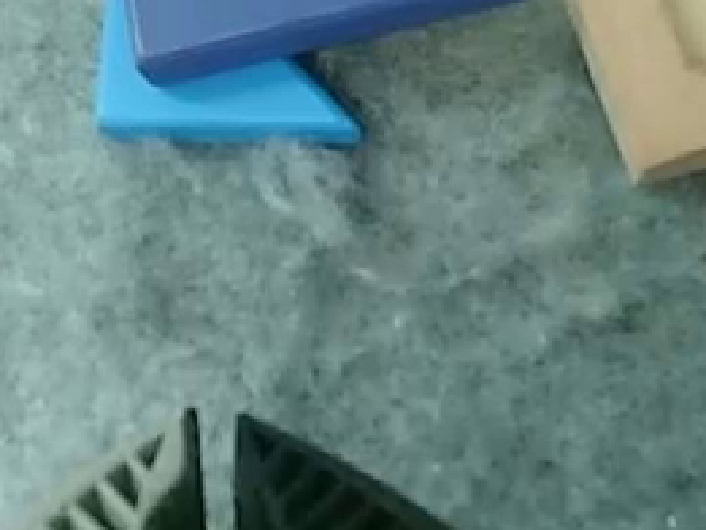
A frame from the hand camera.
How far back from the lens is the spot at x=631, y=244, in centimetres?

14.8 cm

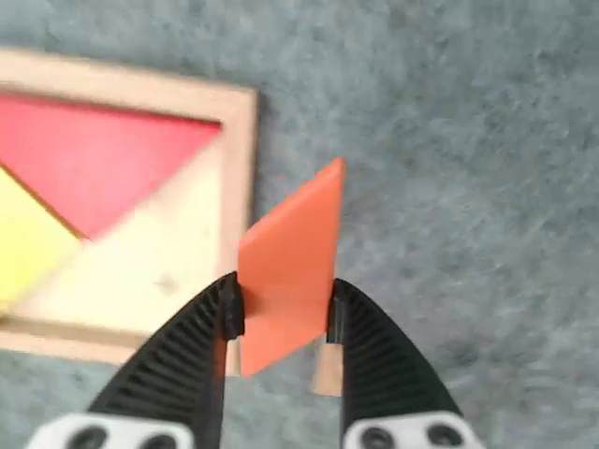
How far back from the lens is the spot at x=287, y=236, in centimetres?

11.0 cm

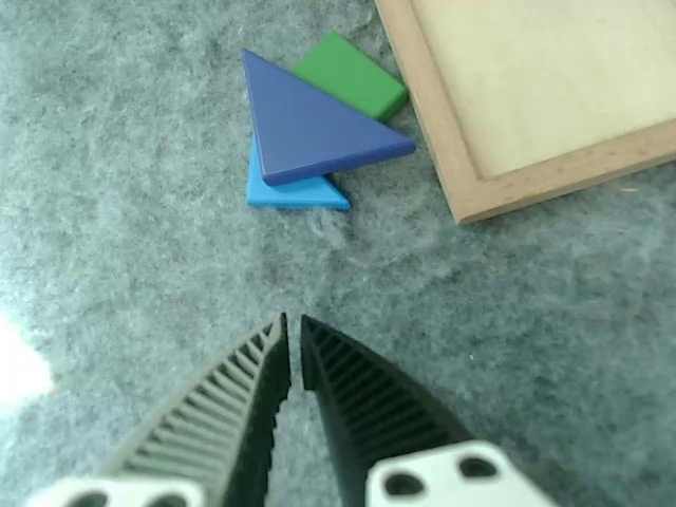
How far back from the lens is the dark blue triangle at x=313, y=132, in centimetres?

14.2 cm

